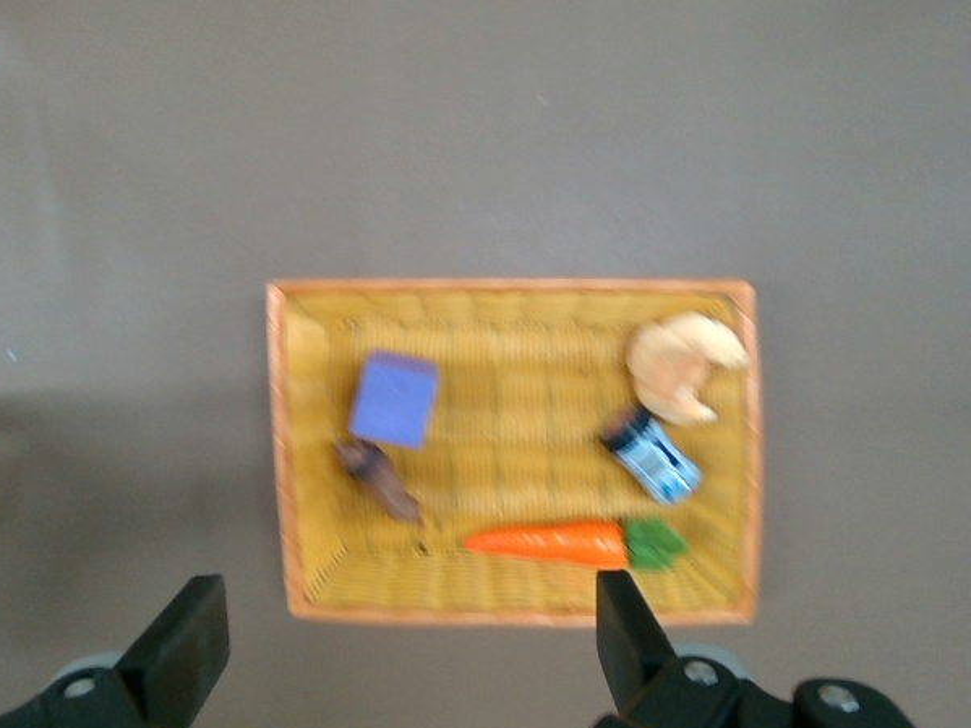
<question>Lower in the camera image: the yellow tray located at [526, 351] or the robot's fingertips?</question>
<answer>the robot's fingertips</answer>
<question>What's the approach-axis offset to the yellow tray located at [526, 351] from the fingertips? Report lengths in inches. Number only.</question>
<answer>16.1</answer>
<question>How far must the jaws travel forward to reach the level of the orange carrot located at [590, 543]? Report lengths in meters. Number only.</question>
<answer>0.373</answer>
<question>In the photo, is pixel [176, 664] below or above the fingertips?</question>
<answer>below</answer>
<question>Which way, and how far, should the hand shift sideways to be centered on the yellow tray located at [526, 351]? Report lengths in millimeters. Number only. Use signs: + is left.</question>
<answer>-78</answer>
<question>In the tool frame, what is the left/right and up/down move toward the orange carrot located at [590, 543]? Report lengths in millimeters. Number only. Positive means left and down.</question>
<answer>(-134, 154)</answer>
